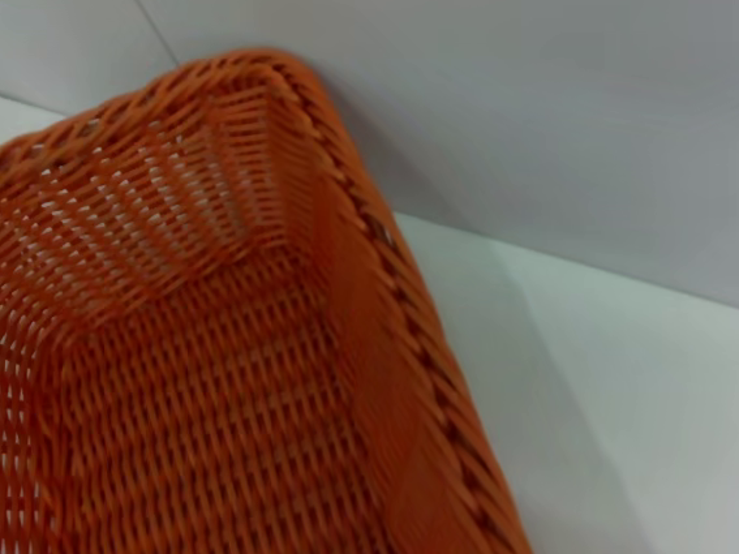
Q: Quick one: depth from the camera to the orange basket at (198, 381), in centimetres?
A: 34 centimetres.
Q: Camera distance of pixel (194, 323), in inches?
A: Approximately 14 inches.
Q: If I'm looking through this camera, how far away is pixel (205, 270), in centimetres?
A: 37 centimetres.
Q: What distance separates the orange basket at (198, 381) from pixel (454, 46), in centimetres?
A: It comes to 18 centimetres.
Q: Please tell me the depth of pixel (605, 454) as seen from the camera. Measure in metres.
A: About 0.28 metres.
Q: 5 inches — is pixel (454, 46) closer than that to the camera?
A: no
